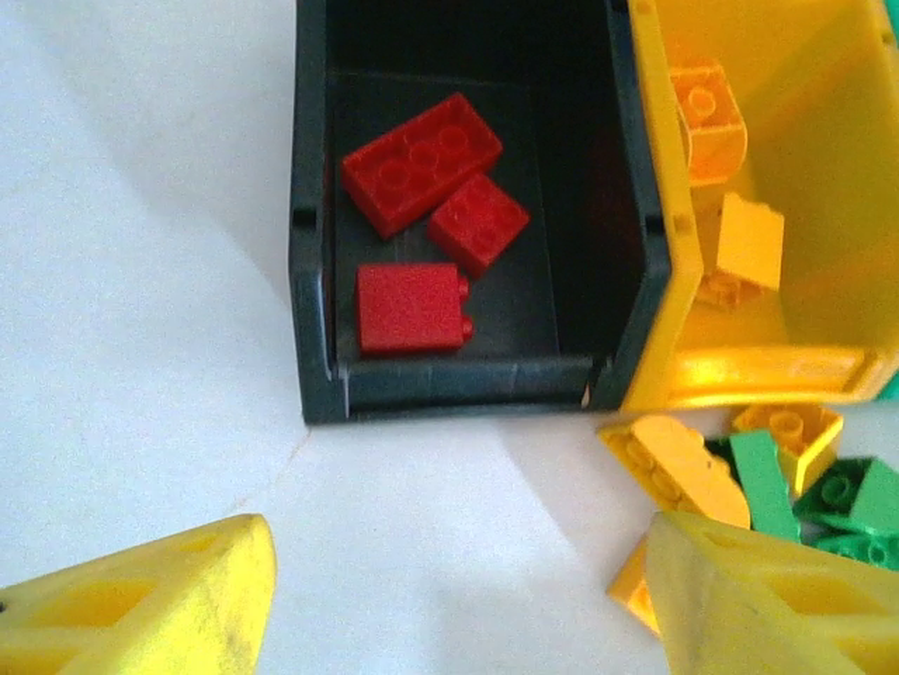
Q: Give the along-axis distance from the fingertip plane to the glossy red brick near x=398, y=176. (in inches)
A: 6.6
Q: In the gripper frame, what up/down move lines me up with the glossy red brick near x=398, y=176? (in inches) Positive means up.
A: 1.3
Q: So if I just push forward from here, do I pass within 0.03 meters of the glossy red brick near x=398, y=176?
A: no
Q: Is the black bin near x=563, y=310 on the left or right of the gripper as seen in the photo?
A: right
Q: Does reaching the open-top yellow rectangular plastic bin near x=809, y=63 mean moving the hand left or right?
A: right
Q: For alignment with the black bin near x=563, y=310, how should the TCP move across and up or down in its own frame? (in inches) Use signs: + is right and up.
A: 1.8, -0.8
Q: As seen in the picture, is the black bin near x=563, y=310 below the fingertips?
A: no
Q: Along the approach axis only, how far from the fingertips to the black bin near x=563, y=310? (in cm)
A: 15.2
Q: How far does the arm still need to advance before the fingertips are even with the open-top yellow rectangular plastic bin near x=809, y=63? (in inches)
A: 8.5
